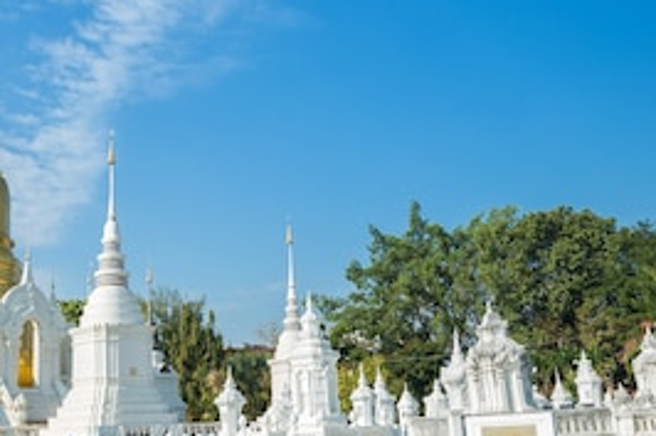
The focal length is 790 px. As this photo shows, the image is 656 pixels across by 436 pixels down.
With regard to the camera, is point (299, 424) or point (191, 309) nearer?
point (299, 424)

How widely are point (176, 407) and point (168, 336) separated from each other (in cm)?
1030

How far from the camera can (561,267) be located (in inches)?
1875

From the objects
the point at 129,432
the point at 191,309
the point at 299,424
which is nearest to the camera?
the point at 299,424

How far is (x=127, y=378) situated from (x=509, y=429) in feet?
61.5

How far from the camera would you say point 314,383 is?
2455 centimetres

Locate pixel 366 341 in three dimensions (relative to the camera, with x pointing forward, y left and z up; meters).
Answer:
(48.19, -2.17, -7.56)

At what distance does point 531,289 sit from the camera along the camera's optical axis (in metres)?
47.5

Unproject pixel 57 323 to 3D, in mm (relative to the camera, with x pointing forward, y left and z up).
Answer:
(33849, 12001, -4730)

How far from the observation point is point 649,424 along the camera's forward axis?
753 inches

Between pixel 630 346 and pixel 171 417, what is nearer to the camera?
pixel 171 417

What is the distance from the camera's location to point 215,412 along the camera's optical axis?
3694 cm

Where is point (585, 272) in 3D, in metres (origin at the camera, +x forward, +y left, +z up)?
(47.57, -14.86, -3.24)

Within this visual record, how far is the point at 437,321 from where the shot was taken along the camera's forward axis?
4739cm

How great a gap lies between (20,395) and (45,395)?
222 cm

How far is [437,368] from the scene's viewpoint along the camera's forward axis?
45.9m

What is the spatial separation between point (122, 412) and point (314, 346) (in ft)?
28.3

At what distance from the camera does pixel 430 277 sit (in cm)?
4789

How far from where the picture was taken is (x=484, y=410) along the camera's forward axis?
20.6m

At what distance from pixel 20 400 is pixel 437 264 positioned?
2672cm

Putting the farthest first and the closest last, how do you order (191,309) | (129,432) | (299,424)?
(191,309) → (129,432) → (299,424)

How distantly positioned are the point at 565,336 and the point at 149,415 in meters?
26.6
